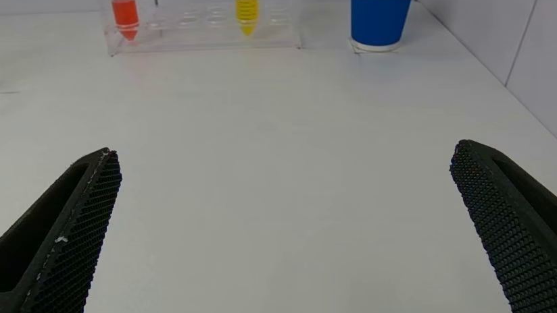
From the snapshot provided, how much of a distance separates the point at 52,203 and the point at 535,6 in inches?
17.59

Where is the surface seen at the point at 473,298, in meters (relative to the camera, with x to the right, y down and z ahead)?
(0.109, 0.080, 0.250)

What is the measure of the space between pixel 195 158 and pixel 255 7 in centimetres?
24.6

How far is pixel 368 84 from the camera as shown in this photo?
463 mm

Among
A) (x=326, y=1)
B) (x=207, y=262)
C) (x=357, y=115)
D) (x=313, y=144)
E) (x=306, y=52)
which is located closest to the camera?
(x=207, y=262)

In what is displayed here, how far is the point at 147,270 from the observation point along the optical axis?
26.4cm

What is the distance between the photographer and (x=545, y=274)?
0.085m

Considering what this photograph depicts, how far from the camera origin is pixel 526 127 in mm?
398

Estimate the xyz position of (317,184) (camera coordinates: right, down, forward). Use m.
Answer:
(0.028, 0.021, 0.332)

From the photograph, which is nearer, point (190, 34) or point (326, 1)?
point (190, 34)

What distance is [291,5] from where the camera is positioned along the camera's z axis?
22.71 inches

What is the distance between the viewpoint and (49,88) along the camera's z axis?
0.462 meters

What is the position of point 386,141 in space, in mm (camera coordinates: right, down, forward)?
(91, -12, 380)

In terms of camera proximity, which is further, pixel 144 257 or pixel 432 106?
pixel 432 106

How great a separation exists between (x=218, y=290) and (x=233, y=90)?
0.814 ft

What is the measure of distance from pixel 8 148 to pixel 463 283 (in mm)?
370

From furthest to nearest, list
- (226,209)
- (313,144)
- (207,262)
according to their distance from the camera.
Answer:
(313,144) > (226,209) > (207,262)

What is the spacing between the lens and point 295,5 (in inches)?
21.28

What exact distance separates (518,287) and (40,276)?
0.095 m

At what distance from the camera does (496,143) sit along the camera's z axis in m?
0.379

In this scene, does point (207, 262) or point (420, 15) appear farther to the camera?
point (420, 15)

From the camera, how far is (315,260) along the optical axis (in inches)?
10.72

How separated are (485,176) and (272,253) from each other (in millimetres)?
185
